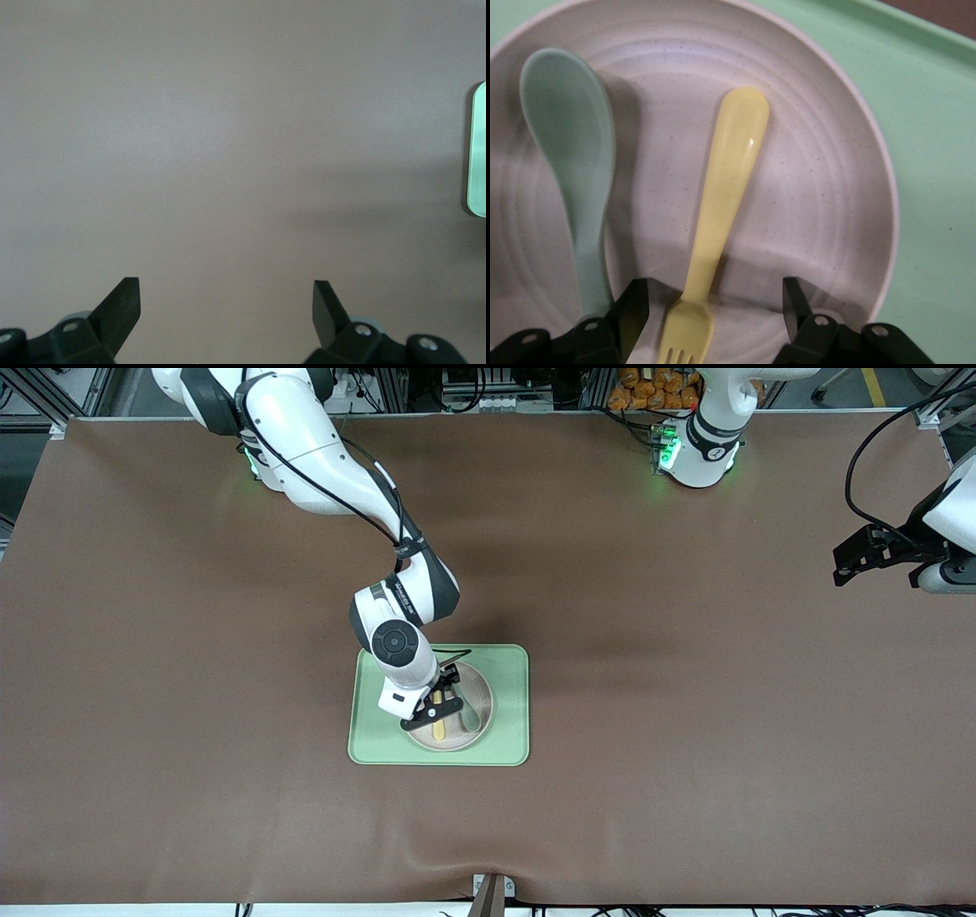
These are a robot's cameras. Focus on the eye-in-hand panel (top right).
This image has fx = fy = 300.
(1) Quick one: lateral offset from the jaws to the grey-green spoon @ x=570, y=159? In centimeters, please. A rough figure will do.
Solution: Left 7 cm
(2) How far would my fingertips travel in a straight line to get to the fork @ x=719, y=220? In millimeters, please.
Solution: 47 mm
